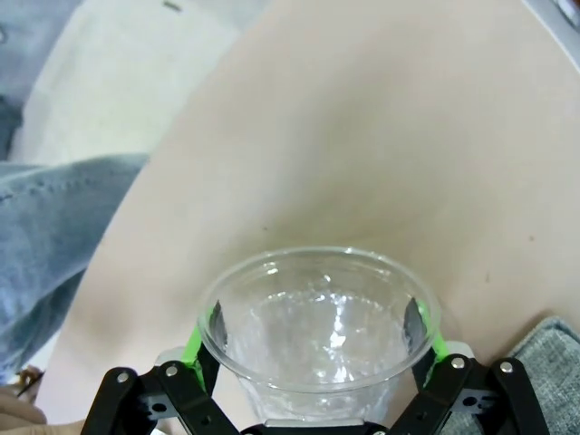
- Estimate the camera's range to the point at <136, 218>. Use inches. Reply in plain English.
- The range from the camera to the point at <136, 218> is 6.6 in.
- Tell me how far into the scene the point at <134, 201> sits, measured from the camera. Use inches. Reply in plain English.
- In camera coordinates, the point at <134, 201> has a depth of 6.5 in.
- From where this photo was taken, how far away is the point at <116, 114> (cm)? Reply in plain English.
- From the viewpoint of this photo, the point at <116, 114> is 110.8 cm away.
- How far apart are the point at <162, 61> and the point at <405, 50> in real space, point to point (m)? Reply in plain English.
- The 3D distance between the point at <162, 61> and the point at <405, 50> comes to 1.151 m.
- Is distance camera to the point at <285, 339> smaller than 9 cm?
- Nope.
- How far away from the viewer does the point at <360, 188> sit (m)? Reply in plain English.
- In this image, the depth of the point at <360, 188> is roughly 0.151 m.
